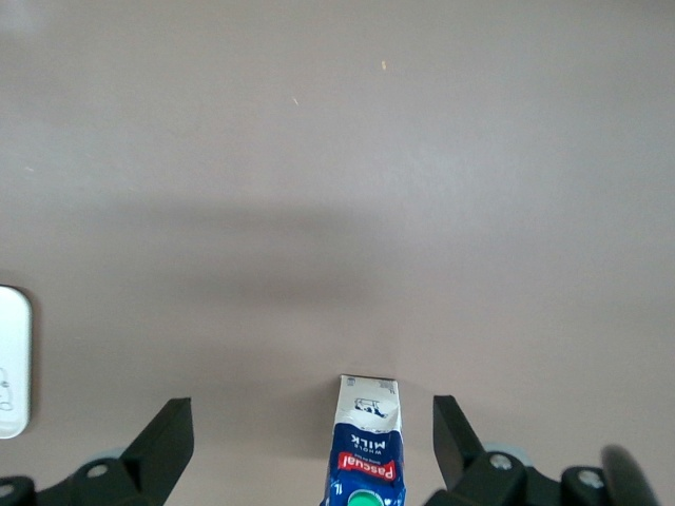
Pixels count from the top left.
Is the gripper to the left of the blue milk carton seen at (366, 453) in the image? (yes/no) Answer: yes
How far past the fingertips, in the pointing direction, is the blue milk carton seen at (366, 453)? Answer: Estimated 21.9 cm.
